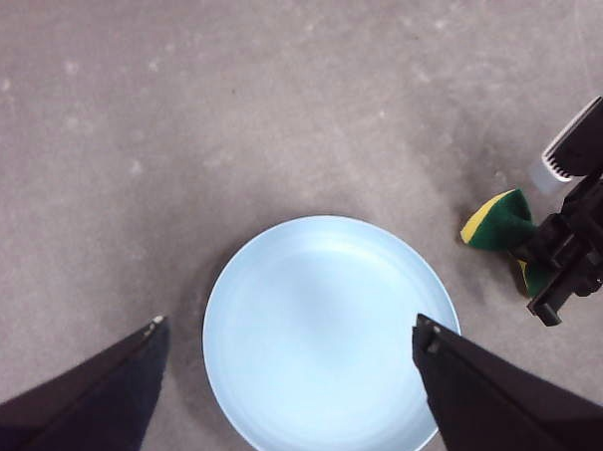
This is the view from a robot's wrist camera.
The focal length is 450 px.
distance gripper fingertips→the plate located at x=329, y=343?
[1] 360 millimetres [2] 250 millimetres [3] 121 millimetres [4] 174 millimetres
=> 2
